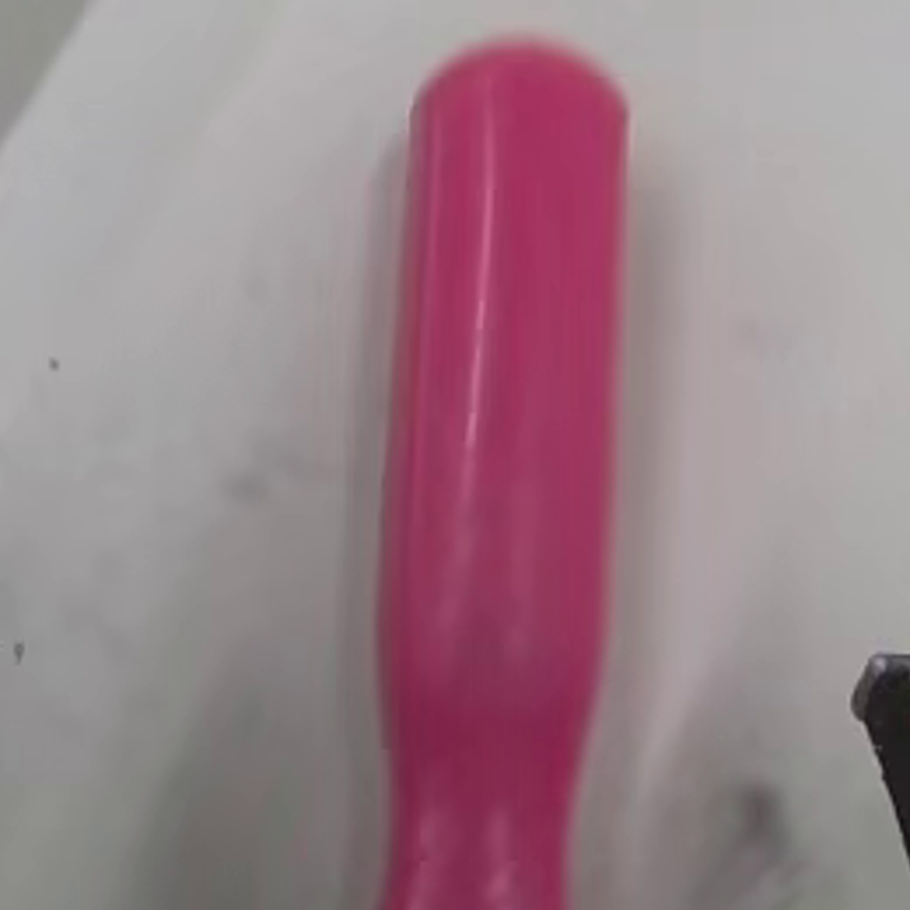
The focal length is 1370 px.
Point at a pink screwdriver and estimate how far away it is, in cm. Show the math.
Position in the image: (495, 509)
Edge pixels: (387, 727), (583, 738)
Size in pixels = √((583 − 387)² + (738 − 727)²) = 196 px
Physical size ≈ 1.7 cm
Depth = focal length × physical size ÷ size in pixels = 1370 × 1.7 ÷ 196 = 11.9 cm
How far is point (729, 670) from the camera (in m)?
0.128
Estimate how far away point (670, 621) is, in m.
0.129
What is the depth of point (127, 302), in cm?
13.8
